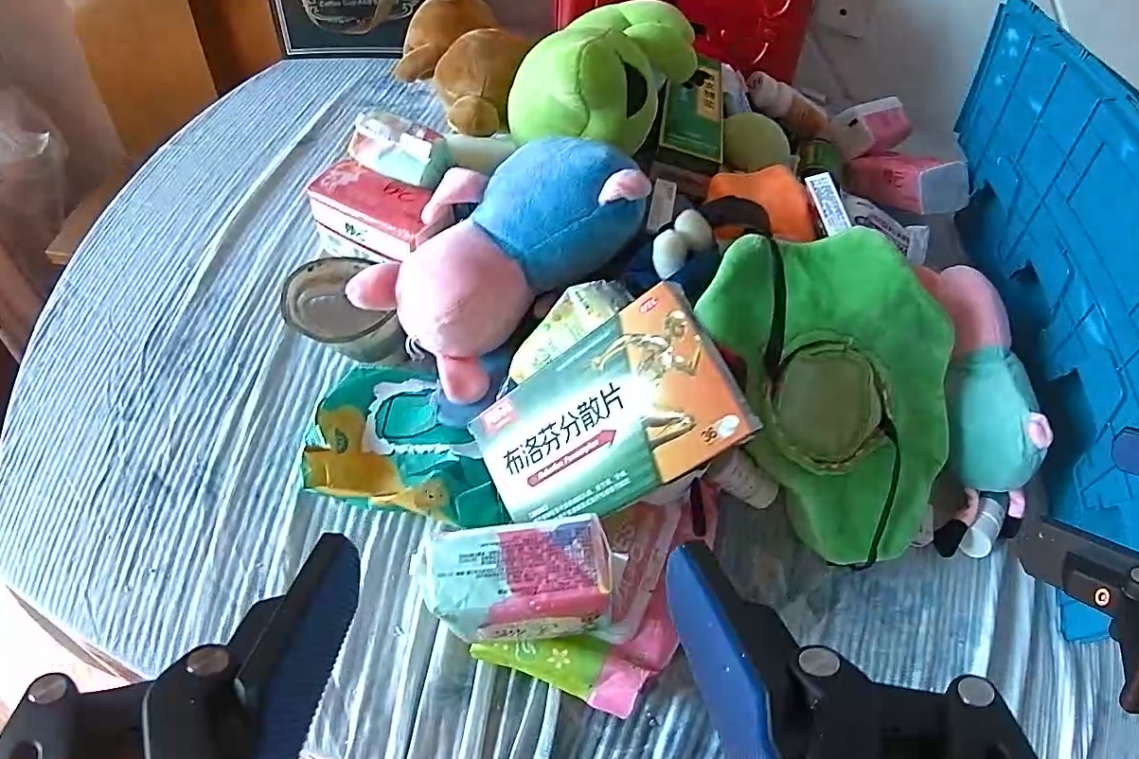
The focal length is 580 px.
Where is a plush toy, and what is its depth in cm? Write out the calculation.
Location: (564, 202)
Endpoints: (413, 339), (598, 142)
Size in pixels = sqrt((598 - 413)^2 + (339 - 142)^2) = 270 px
Actual size: about 16.5 cm
Distance from the camera = focal length * actual size / size in pixels = 580 * 16.5 / 270 = 35.4 cm
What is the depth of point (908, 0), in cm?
52.3
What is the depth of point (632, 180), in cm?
31.5
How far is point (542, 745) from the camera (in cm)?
28.3
